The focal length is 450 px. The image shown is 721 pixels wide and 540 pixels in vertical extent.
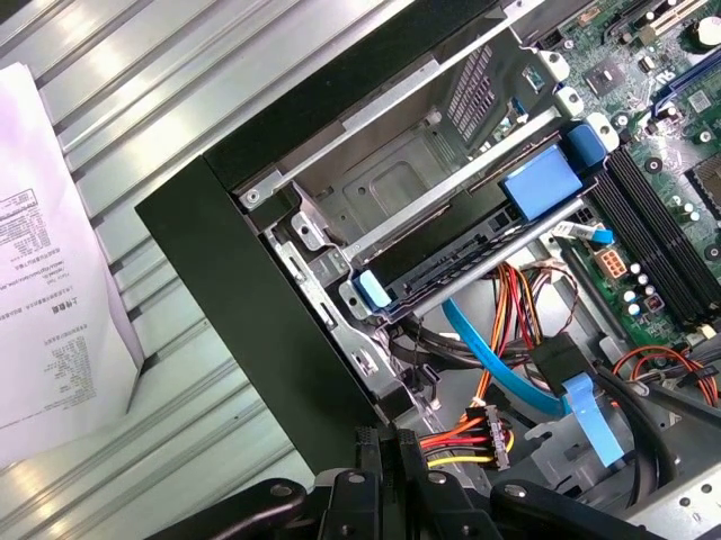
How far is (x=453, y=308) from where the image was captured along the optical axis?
0.770 ft

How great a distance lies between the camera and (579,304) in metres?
0.329

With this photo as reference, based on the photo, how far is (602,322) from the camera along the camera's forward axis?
327mm

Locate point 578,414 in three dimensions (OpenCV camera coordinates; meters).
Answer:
(0.068, 0.044, 0.139)

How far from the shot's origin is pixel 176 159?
356 mm

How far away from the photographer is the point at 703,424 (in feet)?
0.813

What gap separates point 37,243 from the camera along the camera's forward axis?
361 millimetres

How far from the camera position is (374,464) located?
0.118 meters

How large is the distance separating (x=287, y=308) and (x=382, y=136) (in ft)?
0.585

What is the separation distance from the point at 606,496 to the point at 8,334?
1.567ft

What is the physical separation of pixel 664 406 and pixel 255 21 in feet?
1.323

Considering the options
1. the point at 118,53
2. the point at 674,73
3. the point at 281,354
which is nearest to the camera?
the point at 281,354

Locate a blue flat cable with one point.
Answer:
(495, 361)

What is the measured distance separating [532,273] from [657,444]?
130 millimetres

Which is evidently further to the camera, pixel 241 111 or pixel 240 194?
pixel 241 111

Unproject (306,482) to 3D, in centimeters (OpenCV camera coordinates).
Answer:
(-4.2, 16.3, 35.1)

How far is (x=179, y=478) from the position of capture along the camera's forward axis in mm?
359

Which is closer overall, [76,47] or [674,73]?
[674,73]
